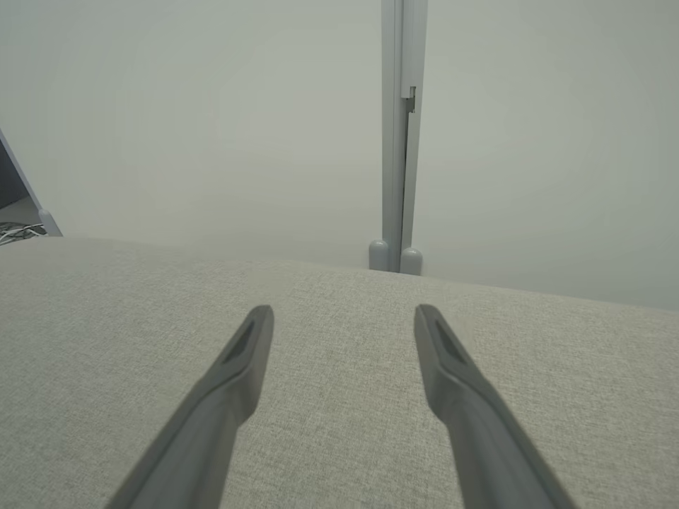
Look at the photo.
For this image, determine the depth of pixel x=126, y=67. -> 69.0 centimetres
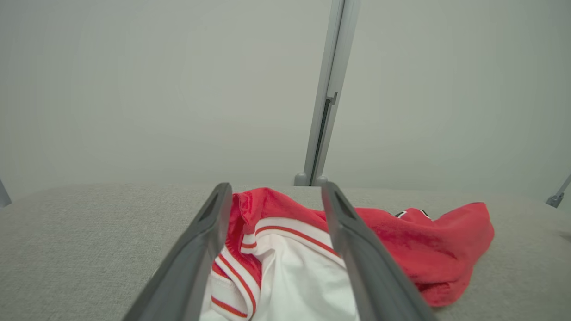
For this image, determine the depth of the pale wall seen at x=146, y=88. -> 60.3 centimetres
